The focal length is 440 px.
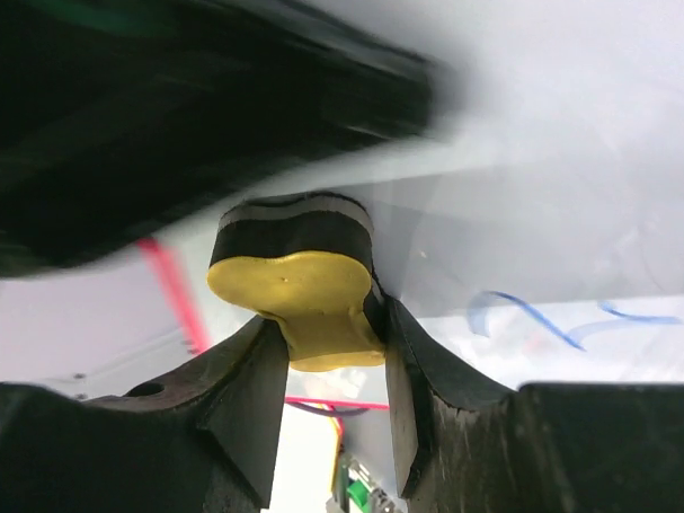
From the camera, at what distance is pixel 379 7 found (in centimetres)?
7.0

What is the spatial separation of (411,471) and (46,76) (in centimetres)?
8.4

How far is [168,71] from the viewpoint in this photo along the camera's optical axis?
6.7cm

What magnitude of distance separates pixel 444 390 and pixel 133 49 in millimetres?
70

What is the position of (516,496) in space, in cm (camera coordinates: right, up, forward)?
(1.4, -1.9, 3.5)

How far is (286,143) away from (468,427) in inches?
2.18

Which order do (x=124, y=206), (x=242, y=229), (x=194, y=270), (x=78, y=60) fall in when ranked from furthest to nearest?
(x=194, y=270), (x=242, y=229), (x=124, y=206), (x=78, y=60)

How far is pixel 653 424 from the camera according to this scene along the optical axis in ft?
0.10

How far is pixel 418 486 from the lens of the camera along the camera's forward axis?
6.5 cm

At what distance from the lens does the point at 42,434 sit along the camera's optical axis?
0.04 meters

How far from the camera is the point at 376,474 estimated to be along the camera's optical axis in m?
0.77

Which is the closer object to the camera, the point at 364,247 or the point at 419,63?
the point at 419,63

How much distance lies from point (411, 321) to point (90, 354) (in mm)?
332

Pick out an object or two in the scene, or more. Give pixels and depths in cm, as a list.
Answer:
- yellow-and-black eraser (303, 289): 11.2 cm

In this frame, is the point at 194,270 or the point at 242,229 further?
the point at 194,270

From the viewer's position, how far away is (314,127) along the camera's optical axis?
0.250 feet

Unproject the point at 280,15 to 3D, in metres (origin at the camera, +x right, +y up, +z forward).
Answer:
(-0.009, 0.034, 0.062)

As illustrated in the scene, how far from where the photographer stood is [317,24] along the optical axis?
65 millimetres
